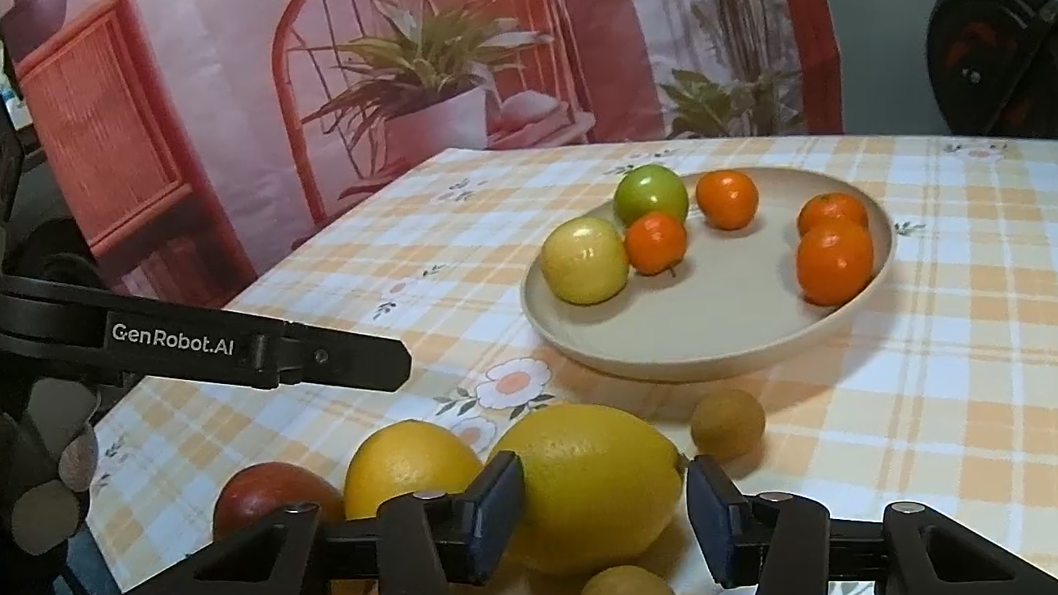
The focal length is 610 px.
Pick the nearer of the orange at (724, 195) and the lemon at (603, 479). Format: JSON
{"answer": "lemon"}
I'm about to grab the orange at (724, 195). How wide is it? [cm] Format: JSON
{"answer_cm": 3.7}
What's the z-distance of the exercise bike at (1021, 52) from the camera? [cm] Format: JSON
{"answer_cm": 91.9}
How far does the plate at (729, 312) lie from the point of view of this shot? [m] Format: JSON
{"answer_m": 0.290}
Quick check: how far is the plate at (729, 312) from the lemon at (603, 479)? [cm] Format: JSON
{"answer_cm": 16.9}
